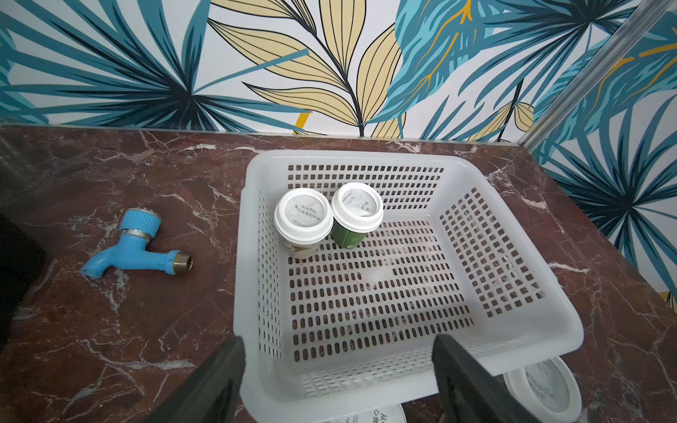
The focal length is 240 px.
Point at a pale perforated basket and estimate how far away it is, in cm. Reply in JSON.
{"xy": [342, 316], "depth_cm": 30.3}
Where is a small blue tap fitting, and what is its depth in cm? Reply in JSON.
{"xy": [128, 256], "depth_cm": 27.7}
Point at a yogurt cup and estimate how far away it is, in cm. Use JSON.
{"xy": [304, 216], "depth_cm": 29.7}
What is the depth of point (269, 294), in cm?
25.1
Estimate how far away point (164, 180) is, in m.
0.372
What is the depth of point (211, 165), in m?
0.409
